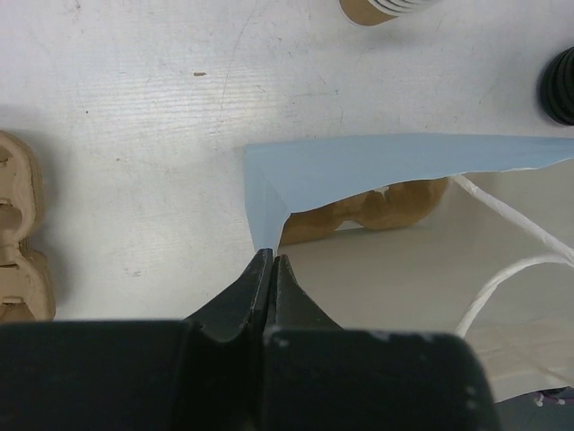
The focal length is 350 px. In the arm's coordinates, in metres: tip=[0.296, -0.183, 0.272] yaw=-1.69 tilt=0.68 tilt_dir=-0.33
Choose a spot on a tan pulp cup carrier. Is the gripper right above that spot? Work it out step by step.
Tan pulp cup carrier: at (27, 296)
Where the gripper would land: (246, 185)
Gap right in the picture ≈ -0.216 m
Gap up in the picture ≈ -0.099 m
Picture right, in the arm's axes = (cos(yaw), sin(yaw)) = (cos(-1.69), sin(-1.69)) = (-0.119, -0.993)
Picture up, in the arm's axes = (-sin(yaw), cos(yaw)) = (0.993, -0.119)
Move = gap right × picture right + gap up × picture up = -0.216 × (-0.119, -0.993) + (-0.099) × (0.993, -0.119) = (-0.073, 0.226) m
Target = tip + move = (0.296, -0.183) + (-0.073, 0.226) = (0.223, 0.043) m
Length of the move = √((-0.073)² + 0.226²) = 0.237 m
Lined up (within 0.02 m)? 0.237 ≥ 0.02, so no
